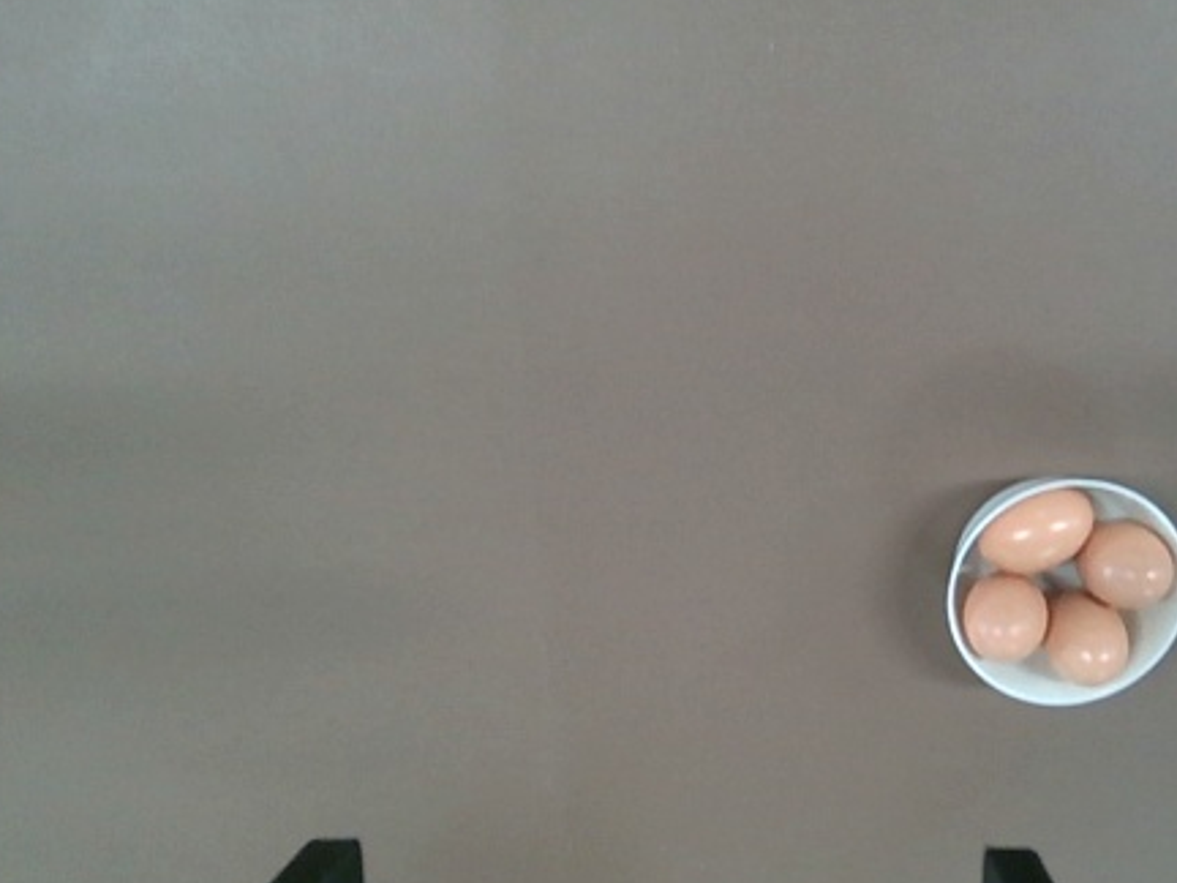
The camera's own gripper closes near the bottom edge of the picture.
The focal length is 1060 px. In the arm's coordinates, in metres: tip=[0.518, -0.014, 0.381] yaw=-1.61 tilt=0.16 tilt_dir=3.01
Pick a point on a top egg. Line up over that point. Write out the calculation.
Top egg: pixel (1036, 532)
Going straight down, the gripper lands at: (732, 393)
Offset right in the image ≈ 0.147 m
Offset up in the image ≈ -0.062 m
Image right, in the arm's axes = (cos(yaw), sin(yaw)) = (cos(-1.61), sin(-1.61)) = (-0.039, -0.999)
Image up, in the arm's axes = (-sin(yaw), cos(yaw)) = (0.999, -0.039)
Move = offset right × image right + offset up × image up = 0.147 × (-0.039, -0.999) + (-0.062) × (0.999, -0.039) = (-0.068, -0.144) m
Goal = tip + move = (0.518, -0.014) + (-0.068, -0.144) = (0.450, -0.158) m
Length of the move = √((-0.068)² + (-0.144)²) = 0.159 m
Lined up to begin with (within 0.02 m)? 0.159 ≥ 0.02, so no
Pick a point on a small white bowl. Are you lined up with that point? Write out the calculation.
Small white bowl: pixel (1025, 682)
Going straight down, the gripper lands at: (732, 393)
Offset right in the image ≈ 0.146 m
Offset up in the image ≈ -0.140 m
Image right, in the arm's axes = (cos(yaw), sin(yaw)) = (cos(-1.61), sin(-1.61)) = (-0.039, -0.999)
Image up, in the arm's axes = (-sin(yaw), cos(yaw)) = (0.999, -0.039)
Move = offset right × image right + offset up × image up = 0.146 × (-0.039, -0.999) + (-0.140) × (0.999, -0.039) = (-0.146, -0.140) m
Goal = tip + move = (0.518, -0.014) + (-0.146, -0.140) = (0.372, -0.154) m
Length of the move = √((-0.146)² + (-0.140)²) = 0.202 m
Lined up (within 0.02 m)? 0.202 ≥ 0.02, so no
